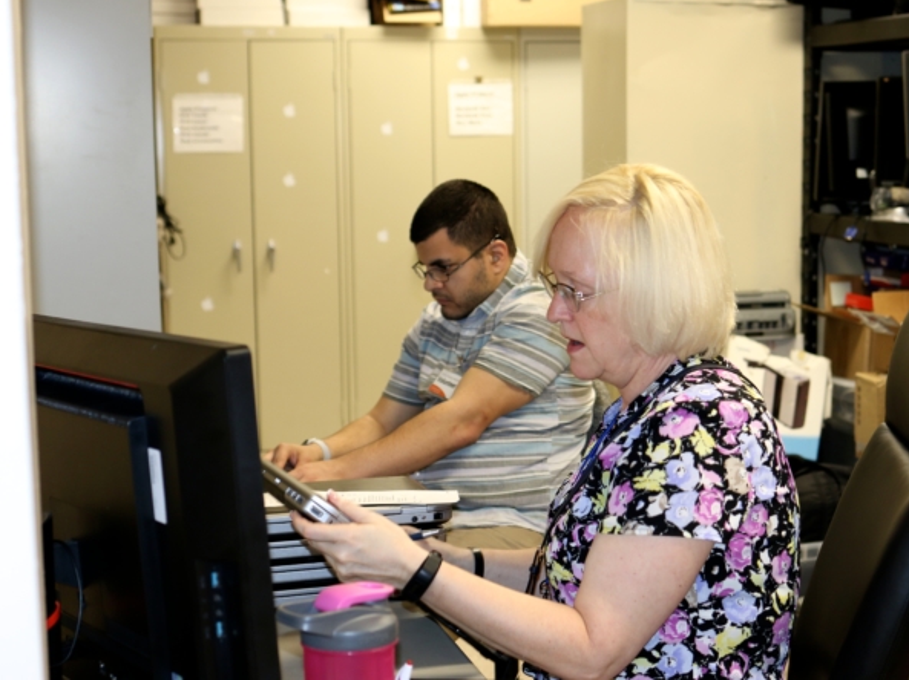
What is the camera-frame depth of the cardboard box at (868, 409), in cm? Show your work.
Edges: (862, 371), (860, 456)
Actual size across the line of sight ≈ 23.5 cm
Size in pixels = √((862 - 860)² + (456 - 371)²) = 85 px
Focal length ≈ 1180 px
Distance = focal length · actual size / size in pixels = 1180 · 23.5 / 85 = 326.2 cm
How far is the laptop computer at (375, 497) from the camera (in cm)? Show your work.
Edges: (264, 508), (459, 499)
Actual size across the line of sight ≈ 24.7 cm
Size in pixels = √((459 - 264)² + (508 - 499)²) = 195 px
Distance = focal length · actual size / size in pixels = 1180 · 24.7 / 195 = 149.5 cm
